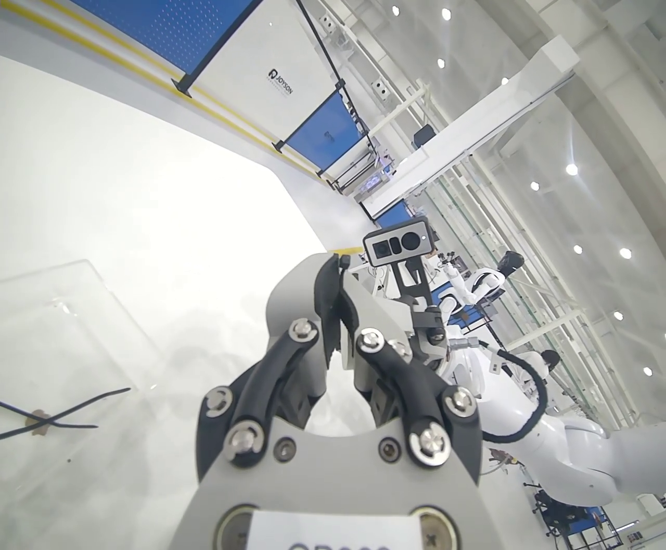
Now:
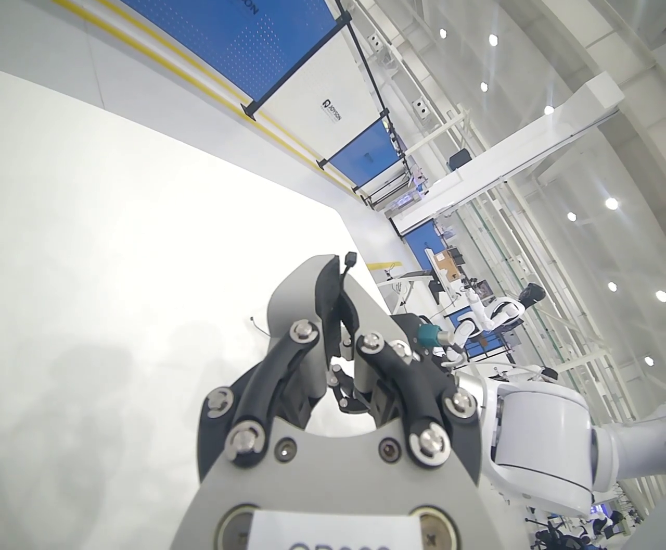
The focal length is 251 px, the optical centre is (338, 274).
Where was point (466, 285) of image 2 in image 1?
[444, 260]
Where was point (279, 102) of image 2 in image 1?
[217, 74]
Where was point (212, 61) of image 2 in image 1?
[127, 26]
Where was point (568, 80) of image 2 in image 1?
[523, 48]
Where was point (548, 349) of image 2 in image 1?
[523, 315]
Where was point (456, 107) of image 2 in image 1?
[415, 83]
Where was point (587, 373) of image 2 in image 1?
[561, 333]
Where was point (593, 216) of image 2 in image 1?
[555, 184]
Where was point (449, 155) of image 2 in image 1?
[413, 133]
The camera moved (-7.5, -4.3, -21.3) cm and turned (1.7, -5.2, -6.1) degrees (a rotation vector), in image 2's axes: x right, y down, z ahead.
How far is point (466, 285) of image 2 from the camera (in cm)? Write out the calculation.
Match in image 1: (444, 260)
Lens distortion: small
With the camera's turn undone = (444, 260) rotated by (-1.7, 5.2, 6.1) degrees = (472, 280)
Disparity in x = 472 - 466 = 6 px, too small to triangulate
Estimated depth: about 251.8 cm
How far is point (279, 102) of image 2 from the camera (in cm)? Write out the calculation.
Match in image 1: (217, 74)
Lens distortion: too large to triangulate
Estimated depth: about 226.9 cm
